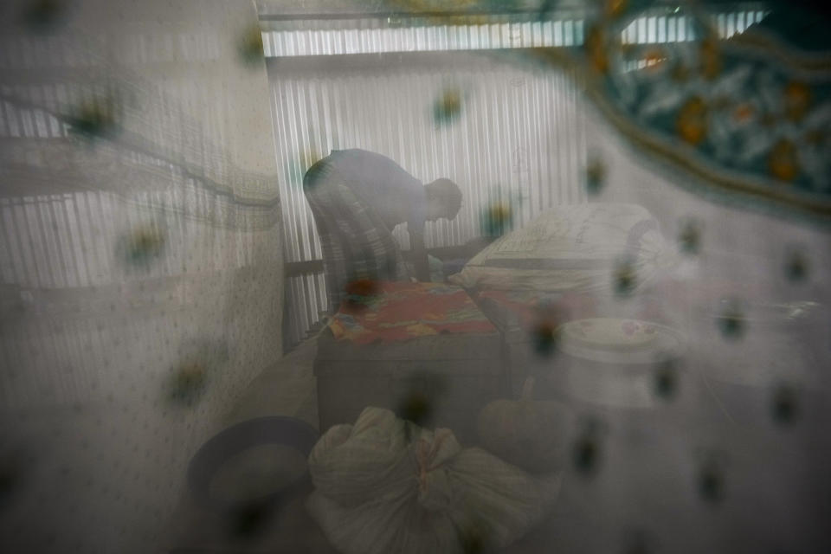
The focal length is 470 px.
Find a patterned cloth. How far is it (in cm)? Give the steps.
Pixel: (407, 313)
Edges: (331, 320), (479, 312)
Size in the image = √((479 − 331)² + (320 − 312)²) = 148 px
Physical size ≈ 54.6 cm
Distance from the camera = focal length × physical size / size in the image = 470 × 54.6 / 148 = 173.4 cm
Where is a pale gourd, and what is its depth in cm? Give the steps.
Pixel: (527, 431)
Edges: (479, 417), (569, 443)
Size in the image = √((569 − 479)² + (443 − 417)²) = 94 px
Physical size ≈ 24.9 cm
Distance from the camera = focal length × physical size / size in the image = 470 × 24.9 / 94 = 124.5 cm
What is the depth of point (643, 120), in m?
1.374
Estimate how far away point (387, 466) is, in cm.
117.5
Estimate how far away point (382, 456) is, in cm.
117.0
